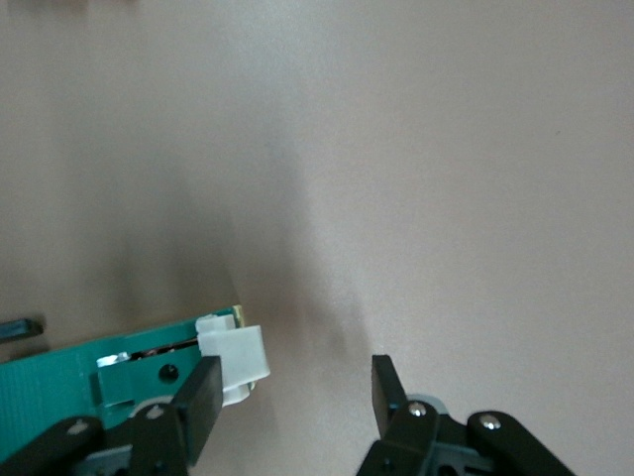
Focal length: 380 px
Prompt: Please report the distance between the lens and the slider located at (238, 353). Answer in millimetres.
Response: 163 mm

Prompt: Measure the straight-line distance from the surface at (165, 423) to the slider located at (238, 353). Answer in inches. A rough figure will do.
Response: 2 in

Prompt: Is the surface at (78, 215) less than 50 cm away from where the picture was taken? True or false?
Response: true

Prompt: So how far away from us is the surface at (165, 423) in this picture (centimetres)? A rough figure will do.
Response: 11 cm

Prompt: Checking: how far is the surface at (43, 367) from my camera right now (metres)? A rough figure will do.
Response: 0.18 m

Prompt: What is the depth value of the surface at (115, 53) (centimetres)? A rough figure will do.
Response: 23 cm

